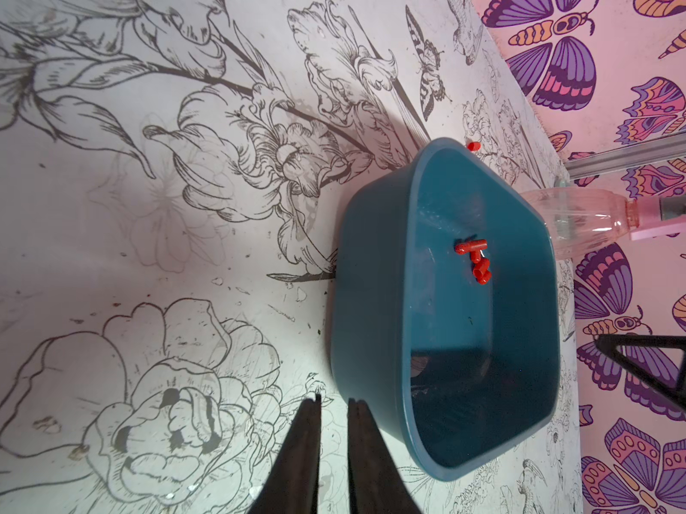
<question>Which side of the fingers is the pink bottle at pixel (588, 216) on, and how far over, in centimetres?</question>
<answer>It comes to 27.3 cm right.</answer>
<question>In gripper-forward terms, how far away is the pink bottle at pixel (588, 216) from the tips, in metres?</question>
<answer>0.231 m more.</answer>
